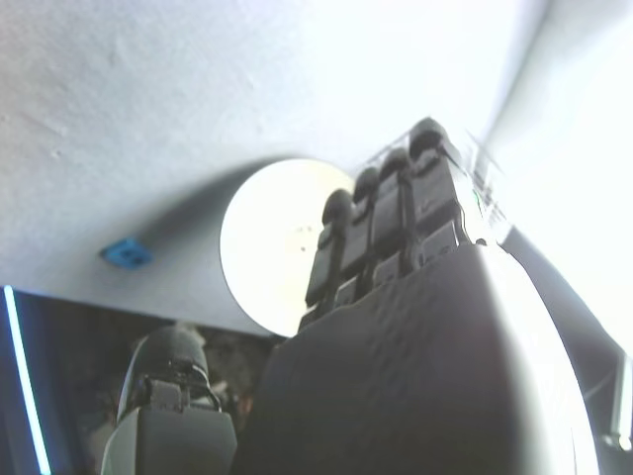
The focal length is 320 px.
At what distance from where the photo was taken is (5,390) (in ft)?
1.340

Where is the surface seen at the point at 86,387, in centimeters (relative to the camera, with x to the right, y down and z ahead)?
(-82.7, 44.3, 105.3)

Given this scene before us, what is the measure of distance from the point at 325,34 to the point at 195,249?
26.6cm

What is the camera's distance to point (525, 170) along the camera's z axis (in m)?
0.556

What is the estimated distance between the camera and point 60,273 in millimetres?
298

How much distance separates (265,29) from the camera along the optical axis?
218mm

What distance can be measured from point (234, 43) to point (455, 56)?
24.4 cm

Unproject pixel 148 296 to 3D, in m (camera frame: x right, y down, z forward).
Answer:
(-0.240, 0.056, 0.413)

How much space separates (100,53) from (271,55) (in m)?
0.107

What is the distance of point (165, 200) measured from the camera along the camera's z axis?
0.965 ft

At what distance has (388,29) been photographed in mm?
273

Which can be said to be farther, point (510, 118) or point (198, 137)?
point (510, 118)

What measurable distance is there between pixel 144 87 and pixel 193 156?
0.233 feet

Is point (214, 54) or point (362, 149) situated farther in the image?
point (362, 149)

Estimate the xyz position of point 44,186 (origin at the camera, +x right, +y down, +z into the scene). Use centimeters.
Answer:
(-20.4, -4.6, 22.1)

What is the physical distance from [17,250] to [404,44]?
367 millimetres

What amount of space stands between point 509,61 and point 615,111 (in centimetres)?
14.0

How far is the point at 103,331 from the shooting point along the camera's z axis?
3.969 feet

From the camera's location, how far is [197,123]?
9.75 inches

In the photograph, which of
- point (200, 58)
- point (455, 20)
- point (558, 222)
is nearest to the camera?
point (200, 58)

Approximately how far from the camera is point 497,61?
0.396 m

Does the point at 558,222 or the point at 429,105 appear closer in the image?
the point at 429,105

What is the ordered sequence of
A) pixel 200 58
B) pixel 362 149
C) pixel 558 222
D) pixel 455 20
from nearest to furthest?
1. pixel 200 58
2. pixel 455 20
3. pixel 362 149
4. pixel 558 222
